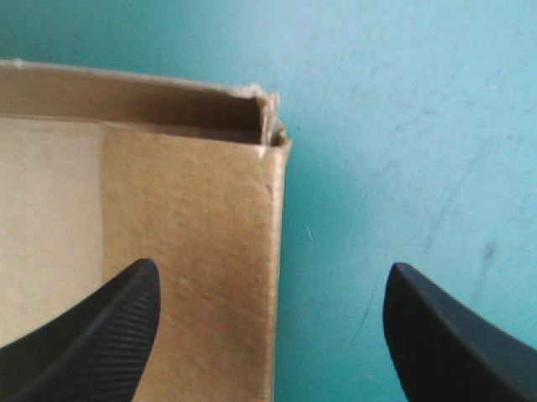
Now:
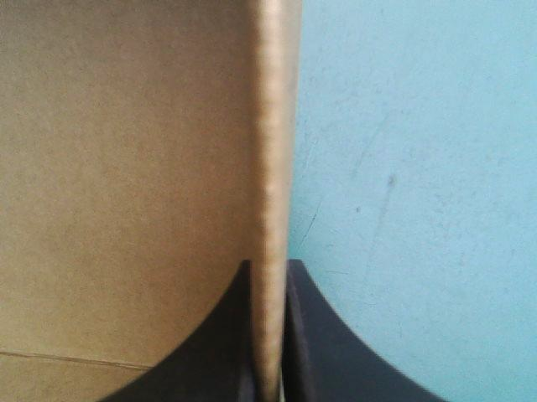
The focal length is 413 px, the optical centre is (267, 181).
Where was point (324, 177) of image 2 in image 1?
[379, 251]
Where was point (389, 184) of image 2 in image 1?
[486, 257]
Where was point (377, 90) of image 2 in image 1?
[469, 103]
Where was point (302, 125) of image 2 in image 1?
[341, 170]
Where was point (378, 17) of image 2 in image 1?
out of view
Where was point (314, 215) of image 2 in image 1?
[365, 308]
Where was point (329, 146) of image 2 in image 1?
[386, 201]
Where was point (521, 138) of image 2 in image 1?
out of view
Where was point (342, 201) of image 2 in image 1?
hidden
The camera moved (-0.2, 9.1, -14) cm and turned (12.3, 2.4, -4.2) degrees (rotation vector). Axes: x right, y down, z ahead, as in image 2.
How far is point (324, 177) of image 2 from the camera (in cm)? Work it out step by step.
Same point in image 1: (379, 251)
Lens distortion: small
With the camera's turn undone = (379, 251) rotated by (-12.3, -2.4, 4.2) degrees = (358, 354)
Shift in y = 354 - 177 = 177 px
Pixels from centre = 354 - 181 = 173 px
Depth = (focal length * move down - pixels from centre * move ahead) / shift = (413 * 9.1 - 173 * (-14)) / 177 = (3758.3 - (-2422)) / 177 = 6180.3 / 177 = 34.9 cm
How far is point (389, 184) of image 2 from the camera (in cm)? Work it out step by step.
Same point in image 1: (486, 257)
Lens distortion: small
With the camera's turn undone = (486, 257) rotated by (-12.3, -2.4, 4.2) degrees = (469, 368)
Shift in y = 368 - 184 = 184 px
Pixels from centre = 368 - 181 = 187 px
Depth = (focal length * move down - pixels from centre * move ahead) / shift = (413 * 9.1 - 187 * (-14)) / 184 = (3758.3 - (-2618)) / 184 = 6376.3 / 184 = 34.7 cm
